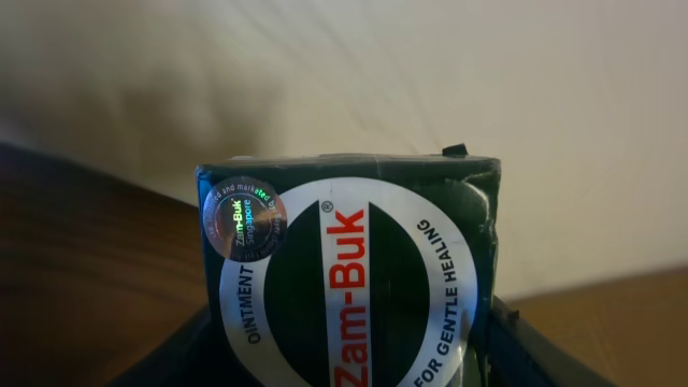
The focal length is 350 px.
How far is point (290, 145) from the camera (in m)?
0.19
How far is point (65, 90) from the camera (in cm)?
14.9
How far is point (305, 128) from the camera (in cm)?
18.0
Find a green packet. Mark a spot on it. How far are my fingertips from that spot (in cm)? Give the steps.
Where the fingertips would meet: at (340, 320), depth ≈ 9.5 cm
Green packet: at (349, 237), depth ≈ 7.0 cm
Ahead = object depth - fingertip depth = 7.0 - 9.5 = -2.5 cm
Right of the fingertips ≈ 0.2 cm
Down from the fingertips ≈ -2.6 cm
Total distance = √(ahead² + right² + down²) = √((-2.5)² + 0.2² + (-2.6)²) = 3.6 cm
